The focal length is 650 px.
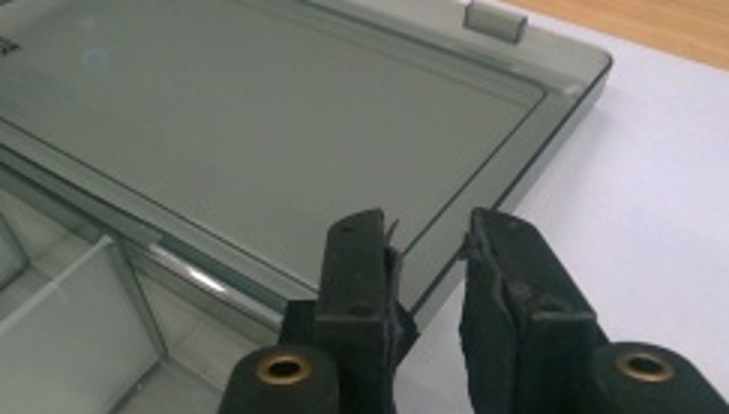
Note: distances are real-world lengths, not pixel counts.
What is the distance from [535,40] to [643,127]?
4.7 cm

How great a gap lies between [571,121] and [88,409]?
150mm

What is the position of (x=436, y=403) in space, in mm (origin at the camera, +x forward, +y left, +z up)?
(140, -16, -43)

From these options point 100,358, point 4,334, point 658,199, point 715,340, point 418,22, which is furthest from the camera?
point 418,22

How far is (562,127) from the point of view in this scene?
0.631 feet

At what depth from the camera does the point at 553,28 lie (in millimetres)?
240

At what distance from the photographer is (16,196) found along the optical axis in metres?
0.14

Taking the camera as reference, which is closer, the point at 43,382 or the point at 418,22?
the point at 43,382

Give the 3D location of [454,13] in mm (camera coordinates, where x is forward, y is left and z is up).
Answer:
(234, -32, 69)

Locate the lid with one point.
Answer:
(217, 91)

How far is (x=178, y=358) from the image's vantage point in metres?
0.15

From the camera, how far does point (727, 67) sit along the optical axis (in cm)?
25.5

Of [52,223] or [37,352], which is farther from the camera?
[52,223]

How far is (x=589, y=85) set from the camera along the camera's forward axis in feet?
0.68

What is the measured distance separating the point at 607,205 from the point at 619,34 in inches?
4.84

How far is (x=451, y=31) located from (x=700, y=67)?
0.09 m

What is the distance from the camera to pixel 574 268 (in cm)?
16.4

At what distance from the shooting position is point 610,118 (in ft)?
0.67
